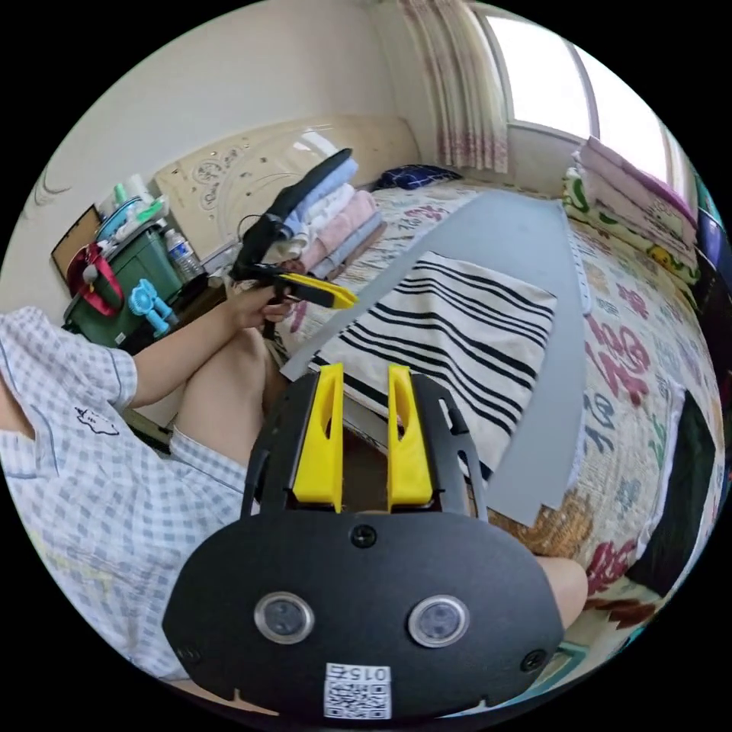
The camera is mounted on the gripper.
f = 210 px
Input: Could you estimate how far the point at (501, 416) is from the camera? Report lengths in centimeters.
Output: Roughly 38.6cm from the viewpoint.
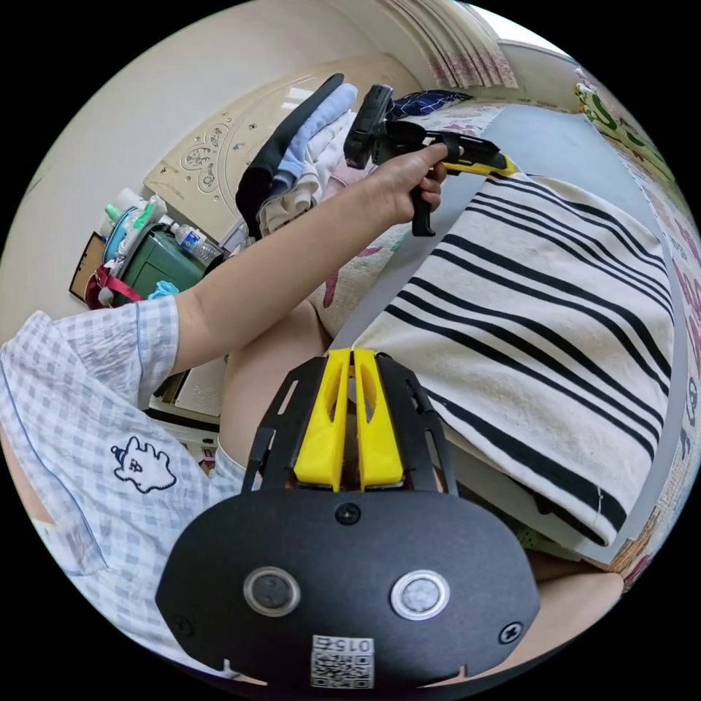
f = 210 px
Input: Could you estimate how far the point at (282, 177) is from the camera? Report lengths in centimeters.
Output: Roughly 40.6cm from the viewpoint.
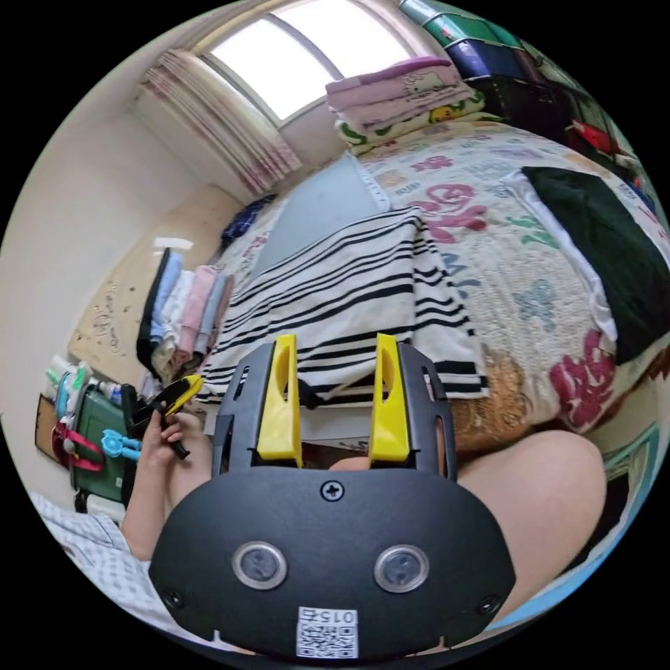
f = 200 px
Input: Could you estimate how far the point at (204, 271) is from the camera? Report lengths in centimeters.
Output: Roughly 105.4cm from the viewpoint.
